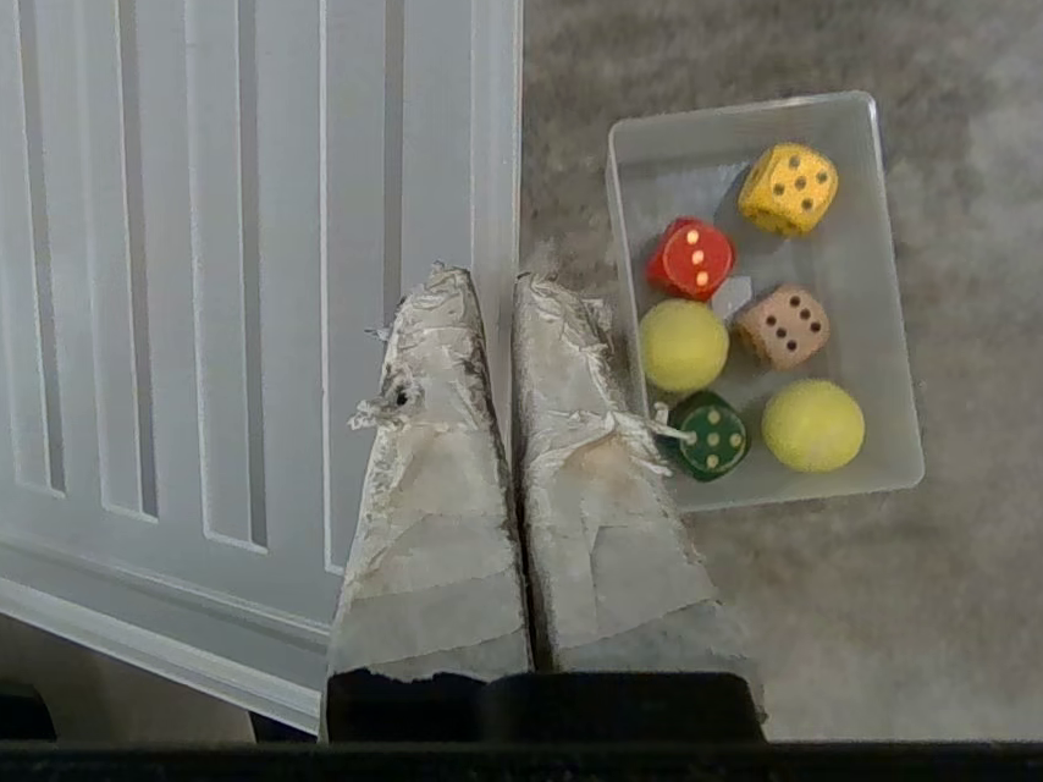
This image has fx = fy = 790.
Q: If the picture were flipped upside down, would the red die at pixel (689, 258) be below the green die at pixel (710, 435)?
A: yes
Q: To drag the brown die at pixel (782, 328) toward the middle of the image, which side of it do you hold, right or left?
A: left
